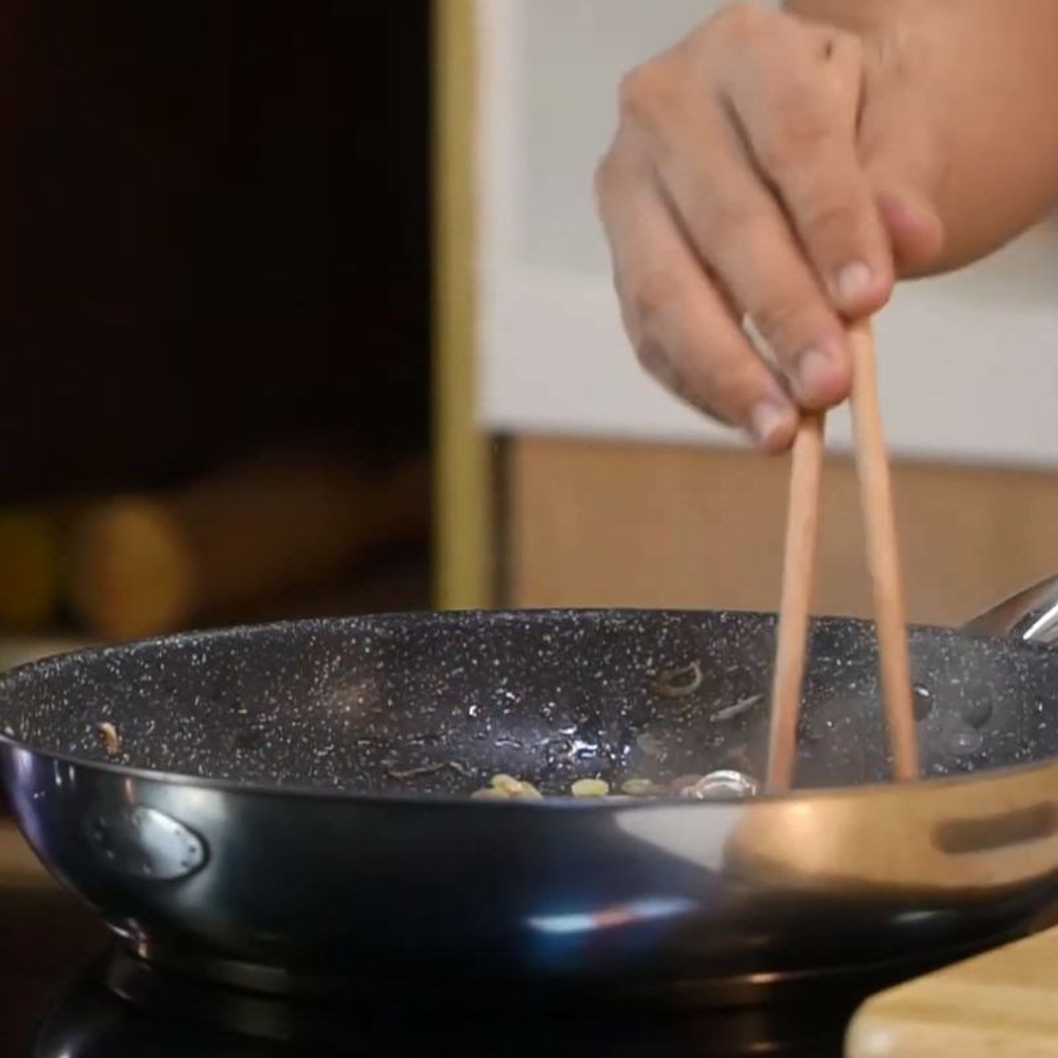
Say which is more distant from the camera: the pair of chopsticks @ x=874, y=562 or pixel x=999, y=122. pixel x=999, y=122
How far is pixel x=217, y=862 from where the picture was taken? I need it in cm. 79.7 centimeters
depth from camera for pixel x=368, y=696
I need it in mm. 1016 millimeters
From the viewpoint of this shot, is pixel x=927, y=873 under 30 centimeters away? no
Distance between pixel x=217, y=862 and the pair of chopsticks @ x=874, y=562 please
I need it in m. 0.206 meters
